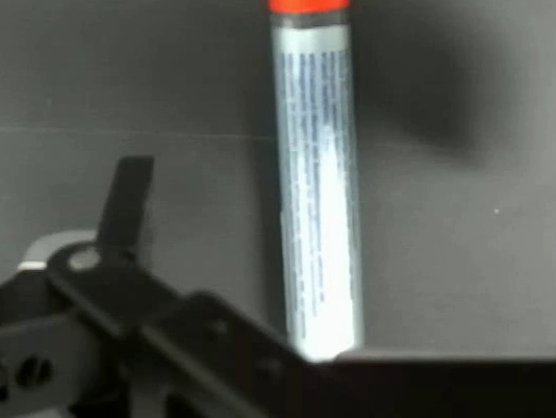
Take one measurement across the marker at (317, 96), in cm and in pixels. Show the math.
True size ~ 1.8 cm
Edges: (275, 98), (352, 95)
Size in the image = sqrt((352 - 275)**2 + (98 - 95)**2) = 77 px
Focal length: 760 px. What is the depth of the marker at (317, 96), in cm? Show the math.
Distance = focal length * true size / size in the image = 760 * 1.8 / 77 = 17.8 cm
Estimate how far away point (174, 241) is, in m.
0.20
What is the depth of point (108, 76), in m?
0.19
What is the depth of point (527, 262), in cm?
20.0
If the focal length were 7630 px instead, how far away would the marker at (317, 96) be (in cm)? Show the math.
Distance = focal length * true size / size in the image = 7630 * 1.8 / 77 = 178.4 cm
